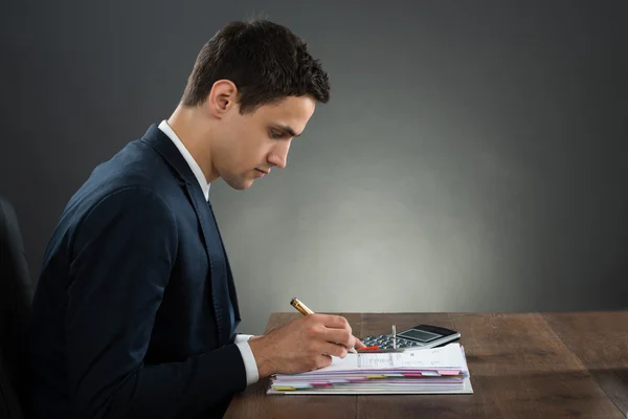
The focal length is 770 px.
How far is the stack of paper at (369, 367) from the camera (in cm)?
128.3
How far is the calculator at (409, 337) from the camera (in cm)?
155.1
